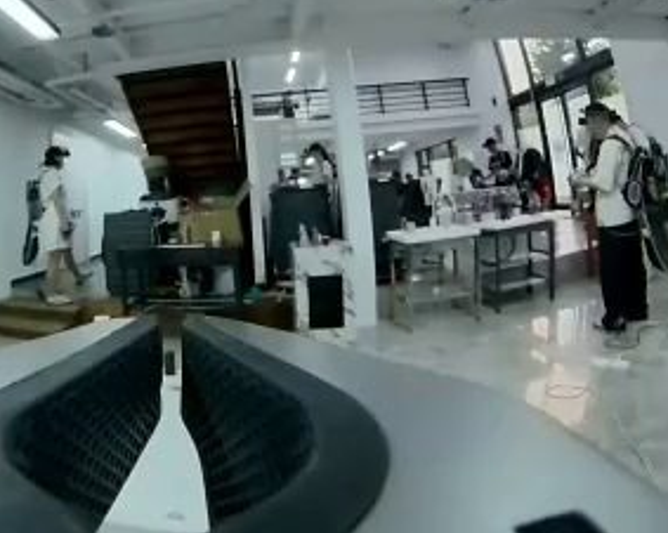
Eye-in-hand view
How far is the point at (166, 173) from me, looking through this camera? 386.6 cm
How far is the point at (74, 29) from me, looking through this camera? 201.1 cm
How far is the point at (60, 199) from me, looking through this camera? 264.2 cm
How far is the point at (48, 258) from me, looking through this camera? 287.1 cm
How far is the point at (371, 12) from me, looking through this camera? 298.5 cm
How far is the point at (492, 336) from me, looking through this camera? 306.3 cm
